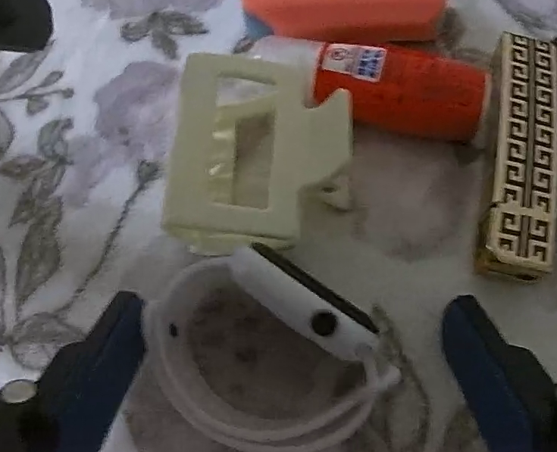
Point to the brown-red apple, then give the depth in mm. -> Not in this picture
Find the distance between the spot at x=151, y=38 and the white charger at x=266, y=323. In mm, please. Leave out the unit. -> No white charger in view
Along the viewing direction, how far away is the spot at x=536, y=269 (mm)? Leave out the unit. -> 111
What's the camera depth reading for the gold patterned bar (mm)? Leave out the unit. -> 119
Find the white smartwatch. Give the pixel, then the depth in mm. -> x=283, y=342, 127 mm
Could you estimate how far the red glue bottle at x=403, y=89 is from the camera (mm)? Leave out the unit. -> 127
